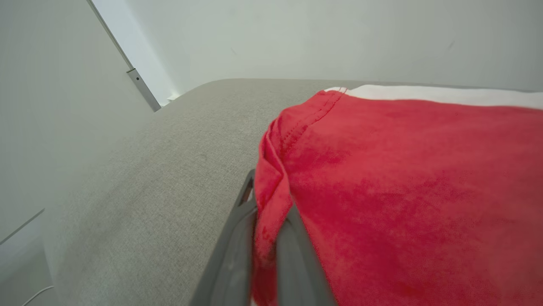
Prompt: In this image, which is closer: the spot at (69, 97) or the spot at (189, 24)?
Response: spot at (69, 97)

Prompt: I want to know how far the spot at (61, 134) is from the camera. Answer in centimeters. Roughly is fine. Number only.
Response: 61

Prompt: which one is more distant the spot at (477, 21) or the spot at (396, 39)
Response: spot at (396, 39)

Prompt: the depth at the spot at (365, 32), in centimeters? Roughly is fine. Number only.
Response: 42

